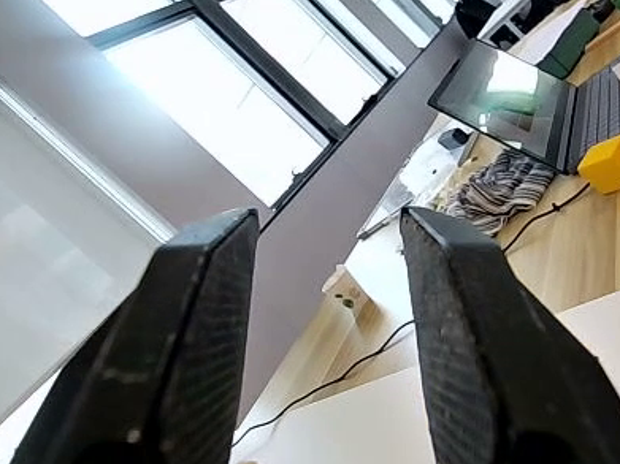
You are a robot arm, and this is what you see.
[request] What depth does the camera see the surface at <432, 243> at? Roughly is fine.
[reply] The depth is 0.08m.
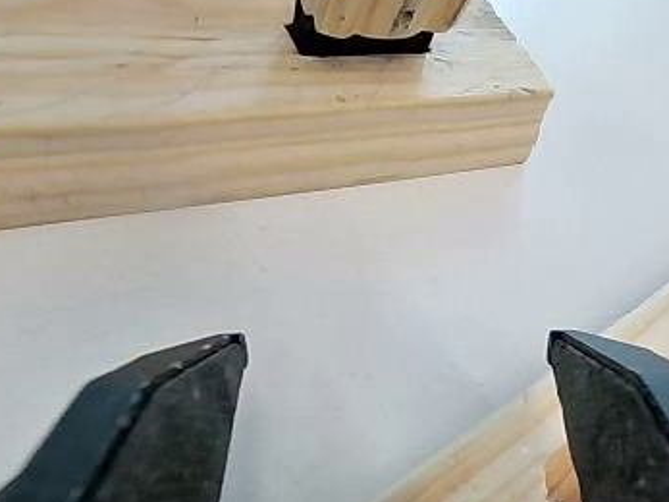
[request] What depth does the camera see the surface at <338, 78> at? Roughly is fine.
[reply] The depth is 0.16m.
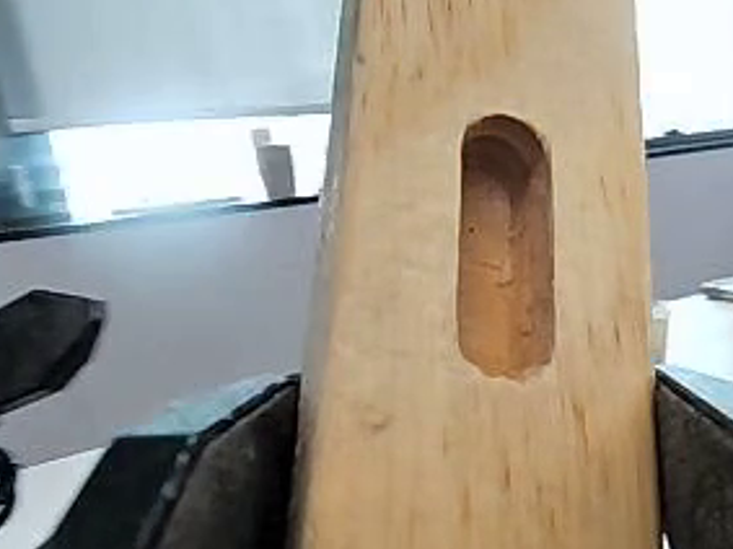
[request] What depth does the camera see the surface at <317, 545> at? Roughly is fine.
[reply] The depth is 0.08m.
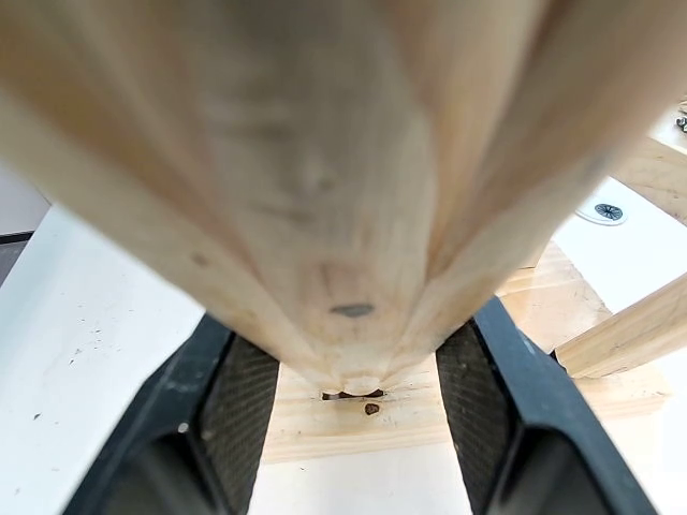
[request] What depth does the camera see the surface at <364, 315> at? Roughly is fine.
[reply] The depth is 0.06m.
